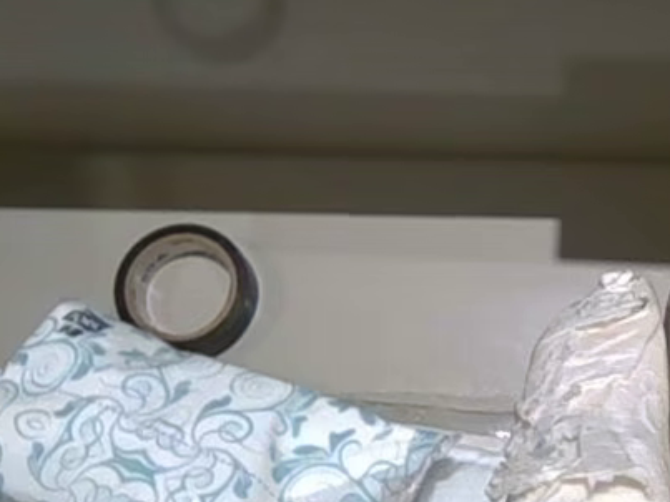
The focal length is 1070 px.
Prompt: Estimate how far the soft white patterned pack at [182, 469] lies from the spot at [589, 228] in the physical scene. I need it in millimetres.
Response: Roughly 229 mm.

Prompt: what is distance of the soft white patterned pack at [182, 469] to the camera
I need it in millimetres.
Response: The depth is 432 mm.

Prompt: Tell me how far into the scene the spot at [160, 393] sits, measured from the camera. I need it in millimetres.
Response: 465 mm or so.

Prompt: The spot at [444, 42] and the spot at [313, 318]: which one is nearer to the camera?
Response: It looks like the spot at [444, 42] is nearer.

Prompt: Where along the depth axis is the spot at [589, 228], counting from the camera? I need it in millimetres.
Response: That's 525 mm.

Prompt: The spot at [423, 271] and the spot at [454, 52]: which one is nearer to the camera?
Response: Closer: the spot at [454, 52]

